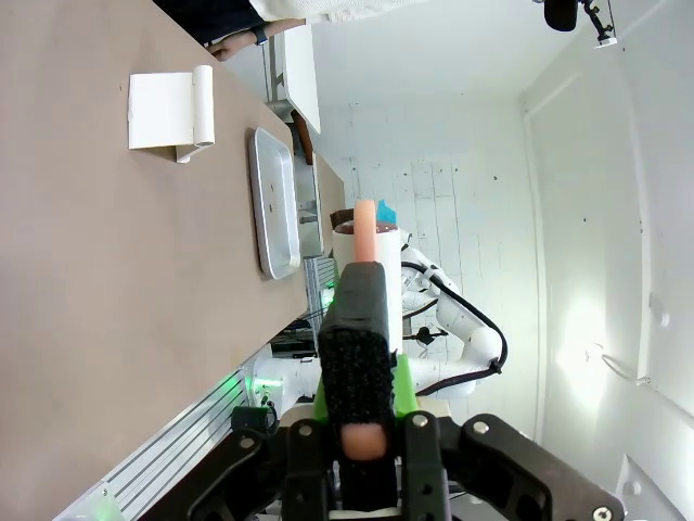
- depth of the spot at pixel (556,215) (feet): 10.8
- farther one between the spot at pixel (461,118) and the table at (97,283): spot at pixel (461,118)
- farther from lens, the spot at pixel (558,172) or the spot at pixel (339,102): spot at pixel (339,102)
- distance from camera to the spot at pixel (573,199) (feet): 9.5
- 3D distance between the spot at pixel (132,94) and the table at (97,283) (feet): 0.8
